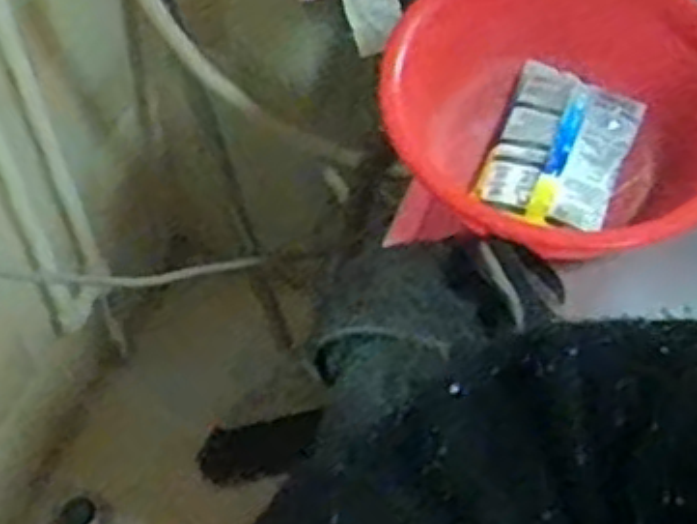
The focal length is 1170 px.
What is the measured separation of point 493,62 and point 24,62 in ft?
1.977

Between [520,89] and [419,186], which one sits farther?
[520,89]

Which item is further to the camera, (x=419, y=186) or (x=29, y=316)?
(x=29, y=316)

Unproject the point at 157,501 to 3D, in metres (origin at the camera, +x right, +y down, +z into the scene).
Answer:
(-0.280, 0.350, 1.718)

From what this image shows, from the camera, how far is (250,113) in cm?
118.8

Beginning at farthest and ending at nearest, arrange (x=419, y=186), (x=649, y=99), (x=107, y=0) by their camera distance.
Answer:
1. (x=107, y=0)
2. (x=649, y=99)
3. (x=419, y=186)

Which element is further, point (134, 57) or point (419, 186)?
point (134, 57)

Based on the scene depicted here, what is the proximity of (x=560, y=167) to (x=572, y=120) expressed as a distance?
43 mm

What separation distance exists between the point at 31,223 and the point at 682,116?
2.715 ft

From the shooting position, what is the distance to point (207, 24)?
1.358 meters

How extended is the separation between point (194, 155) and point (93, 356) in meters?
0.320

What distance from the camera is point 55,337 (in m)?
1.560

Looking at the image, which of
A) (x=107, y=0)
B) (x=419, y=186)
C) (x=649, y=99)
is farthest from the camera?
(x=107, y=0)

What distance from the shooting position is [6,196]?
131.6cm

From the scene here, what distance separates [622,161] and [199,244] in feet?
3.049

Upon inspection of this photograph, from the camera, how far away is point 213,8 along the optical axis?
52.80 inches

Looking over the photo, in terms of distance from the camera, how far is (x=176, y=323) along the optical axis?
66.87 inches

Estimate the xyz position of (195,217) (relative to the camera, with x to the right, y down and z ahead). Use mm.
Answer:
(-217, -63, 1664)

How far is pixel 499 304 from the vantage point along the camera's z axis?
0.743 metres

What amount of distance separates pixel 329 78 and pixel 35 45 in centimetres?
32.7

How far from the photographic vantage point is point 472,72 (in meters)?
0.860

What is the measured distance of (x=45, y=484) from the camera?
5.452ft

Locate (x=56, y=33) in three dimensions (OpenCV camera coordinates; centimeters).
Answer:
(-33.3, -26.0, 133.4)
